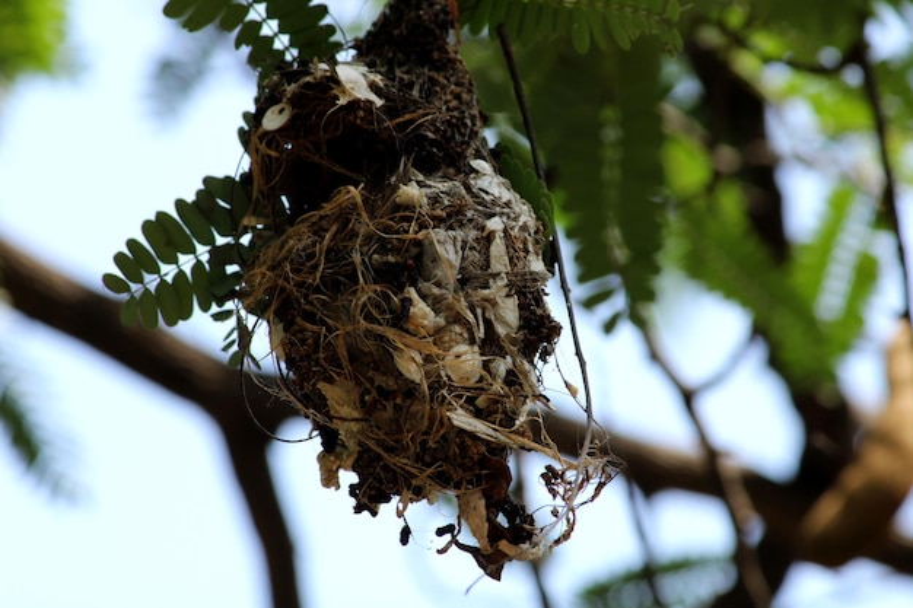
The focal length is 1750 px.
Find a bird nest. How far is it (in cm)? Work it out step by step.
Pixel: (404, 301)
Edge pixels: (312, 69), (509, 559)
Span in pixels = √((509 − 312)² + (559 − 69)²) = 528 px
Real span ≈ 14.8 cm
Distance from the camera = focal length × real span / span in pixels = 1750 × 14.8 / 528 = 49.1 cm
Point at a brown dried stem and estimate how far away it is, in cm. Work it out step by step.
Pixel: (884, 162)
Edge pixels: (864, 37), (910, 322)
Span in pixels = √((910 − 864)² + (322 − 37)²) = 289 px
Real span ≈ 11.6 cm
Distance from the camera = focal length × real span / span in pixels = 1750 × 11.6 / 289 = 70.2 cm
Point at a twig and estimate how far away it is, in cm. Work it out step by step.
Pixel: (554, 236)
Edge pixels: (502, 24), (587, 449)
Span in pixels = √((587 − 502)² + (449 − 24)²) = 433 px
Real span ≈ 13.2 cm
Distance from the camera = focal length × real span / span in pixels = 1750 × 13.2 / 433 = 53.3 cm
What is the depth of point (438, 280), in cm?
48.9
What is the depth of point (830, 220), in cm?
90.9
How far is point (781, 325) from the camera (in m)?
0.835
